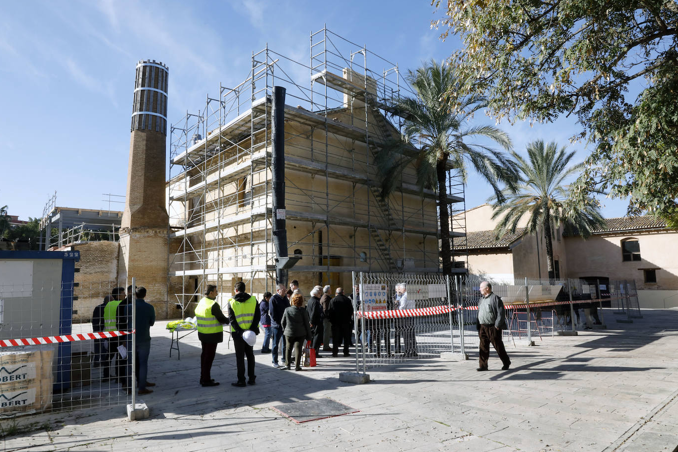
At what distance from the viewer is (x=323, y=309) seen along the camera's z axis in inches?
396

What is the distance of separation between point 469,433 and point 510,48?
755 cm

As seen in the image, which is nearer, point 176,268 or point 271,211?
point 271,211

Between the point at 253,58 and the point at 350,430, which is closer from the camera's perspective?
the point at 350,430

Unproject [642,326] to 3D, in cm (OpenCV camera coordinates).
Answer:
(1112, 368, 1600)

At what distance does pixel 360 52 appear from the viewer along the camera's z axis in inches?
846

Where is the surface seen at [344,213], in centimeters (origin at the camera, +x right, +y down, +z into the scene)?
(27, -59, 2080)

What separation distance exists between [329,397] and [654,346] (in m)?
9.29

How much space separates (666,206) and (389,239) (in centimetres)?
1338

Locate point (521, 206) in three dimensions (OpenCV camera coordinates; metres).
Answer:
(9.80, -1.07, 23.44)

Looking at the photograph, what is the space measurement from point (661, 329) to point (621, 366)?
8544 mm

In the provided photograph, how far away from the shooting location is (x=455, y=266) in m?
25.8

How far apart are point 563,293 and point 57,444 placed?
45.6 ft

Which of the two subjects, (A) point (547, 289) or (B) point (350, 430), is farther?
(A) point (547, 289)

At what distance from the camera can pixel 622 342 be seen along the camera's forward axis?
38.4ft

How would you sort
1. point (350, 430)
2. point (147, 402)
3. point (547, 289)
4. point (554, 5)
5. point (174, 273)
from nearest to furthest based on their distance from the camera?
point (350, 430), point (147, 402), point (554, 5), point (547, 289), point (174, 273)

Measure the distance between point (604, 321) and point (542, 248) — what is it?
557 inches

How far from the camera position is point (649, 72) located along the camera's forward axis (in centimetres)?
933

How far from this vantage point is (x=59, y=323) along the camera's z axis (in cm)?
687

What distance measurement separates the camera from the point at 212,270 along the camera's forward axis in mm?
20345

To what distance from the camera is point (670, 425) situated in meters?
5.08

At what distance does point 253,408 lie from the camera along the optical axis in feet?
19.6

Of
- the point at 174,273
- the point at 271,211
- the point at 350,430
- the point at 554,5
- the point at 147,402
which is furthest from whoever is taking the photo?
the point at 174,273
